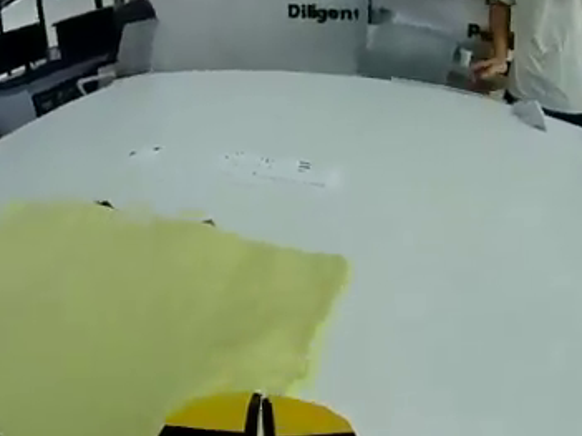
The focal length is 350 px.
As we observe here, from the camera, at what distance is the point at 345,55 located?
2.340 m

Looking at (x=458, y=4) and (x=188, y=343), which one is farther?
(x=458, y=4)

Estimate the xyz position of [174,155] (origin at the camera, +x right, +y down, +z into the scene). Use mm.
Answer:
(-147, -82, 427)

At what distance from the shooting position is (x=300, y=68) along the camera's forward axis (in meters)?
2.462

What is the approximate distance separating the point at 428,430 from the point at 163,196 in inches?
12.07

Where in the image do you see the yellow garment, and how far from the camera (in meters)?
[116, 317], 0.200 meters

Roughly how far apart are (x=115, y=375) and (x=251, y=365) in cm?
7.7

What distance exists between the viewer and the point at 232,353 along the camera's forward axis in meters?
0.181

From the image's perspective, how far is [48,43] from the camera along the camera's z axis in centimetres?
316.2

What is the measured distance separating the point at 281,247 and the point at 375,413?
146mm

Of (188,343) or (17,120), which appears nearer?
(188,343)

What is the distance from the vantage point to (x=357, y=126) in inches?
20.31

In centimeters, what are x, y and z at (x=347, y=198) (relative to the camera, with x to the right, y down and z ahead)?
(5.5, -1.9, 33.6)

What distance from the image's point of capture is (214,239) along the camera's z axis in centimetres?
27.1

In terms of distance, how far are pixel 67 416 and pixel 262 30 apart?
8.784 feet

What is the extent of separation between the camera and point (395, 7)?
2.054 m

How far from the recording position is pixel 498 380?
16.8cm

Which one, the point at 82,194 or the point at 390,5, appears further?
the point at 390,5
